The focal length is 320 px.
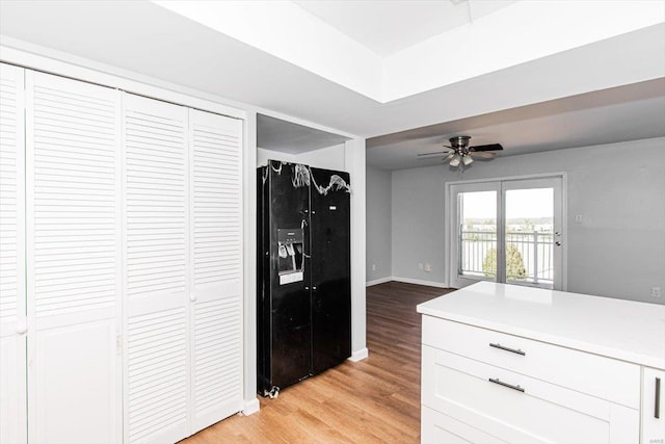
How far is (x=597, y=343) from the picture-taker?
3.92ft

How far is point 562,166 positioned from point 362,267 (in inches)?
152

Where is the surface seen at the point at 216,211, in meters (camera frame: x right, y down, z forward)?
(-0.78, -0.07, 2.17)

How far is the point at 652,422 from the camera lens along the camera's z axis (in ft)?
3.66

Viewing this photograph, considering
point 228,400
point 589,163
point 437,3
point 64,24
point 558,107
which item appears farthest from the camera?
point 589,163

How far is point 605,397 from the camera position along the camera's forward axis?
3.93 feet

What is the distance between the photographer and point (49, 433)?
157 cm

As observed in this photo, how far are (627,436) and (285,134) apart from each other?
2.81m

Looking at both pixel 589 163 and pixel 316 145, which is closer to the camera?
pixel 316 145

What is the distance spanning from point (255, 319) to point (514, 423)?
1686 millimetres

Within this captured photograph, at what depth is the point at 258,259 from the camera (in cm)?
255

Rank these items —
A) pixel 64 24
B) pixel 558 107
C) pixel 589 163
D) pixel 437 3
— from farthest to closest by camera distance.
pixel 589 163, pixel 558 107, pixel 437 3, pixel 64 24

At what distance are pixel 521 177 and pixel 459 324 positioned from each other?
468 centimetres

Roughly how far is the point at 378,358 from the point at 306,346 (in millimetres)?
905

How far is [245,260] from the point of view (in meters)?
2.33

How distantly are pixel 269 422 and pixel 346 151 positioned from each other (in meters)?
2.38

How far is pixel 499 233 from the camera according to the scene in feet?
18.4

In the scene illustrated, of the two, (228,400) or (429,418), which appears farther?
(228,400)

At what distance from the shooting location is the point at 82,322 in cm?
166

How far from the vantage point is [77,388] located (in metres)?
1.64

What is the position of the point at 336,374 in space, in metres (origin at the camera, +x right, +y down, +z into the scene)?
(0.03, 1.35, 2.86)

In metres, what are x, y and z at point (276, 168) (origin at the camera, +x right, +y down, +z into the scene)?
(-0.42, -0.40, 2.46)

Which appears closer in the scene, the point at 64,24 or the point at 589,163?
the point at 64,24
